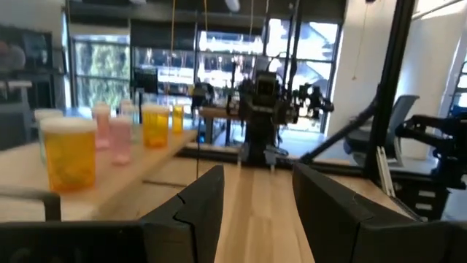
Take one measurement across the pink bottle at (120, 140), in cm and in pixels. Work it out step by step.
Actual size ≈ 2.5 cm
Endpoints: (110, 140), (130, 140)
Size in the image = 130 - 110 = 20 px
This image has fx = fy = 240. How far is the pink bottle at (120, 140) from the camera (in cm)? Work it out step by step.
Depth = focal length × actual size / size in the image = 240 × 2.5 / 20 = 30.0 cm
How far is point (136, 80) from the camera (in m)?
4.349
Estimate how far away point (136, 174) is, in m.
0.284
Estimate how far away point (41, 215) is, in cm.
15.5
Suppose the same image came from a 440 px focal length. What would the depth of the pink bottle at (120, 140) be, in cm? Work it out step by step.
Depth = focal length × actual size / size in the image = 440 × 2.5 / 20 = 55.0 cm
